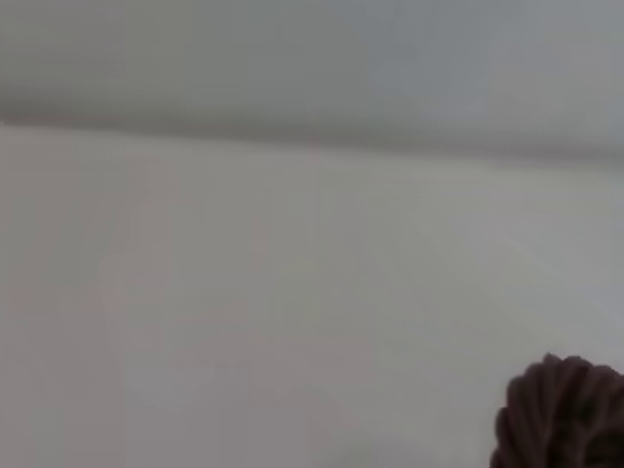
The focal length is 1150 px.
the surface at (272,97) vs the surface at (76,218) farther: the surface at (272,97)
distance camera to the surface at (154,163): 42.5 centimeters
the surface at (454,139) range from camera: 53.5 centimeters
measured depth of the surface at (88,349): 34.9 centimeters
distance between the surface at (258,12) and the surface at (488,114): 15.1 centimeters
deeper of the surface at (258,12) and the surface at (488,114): the surface at (488,114)
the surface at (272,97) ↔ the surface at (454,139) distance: 10.7 centimeters
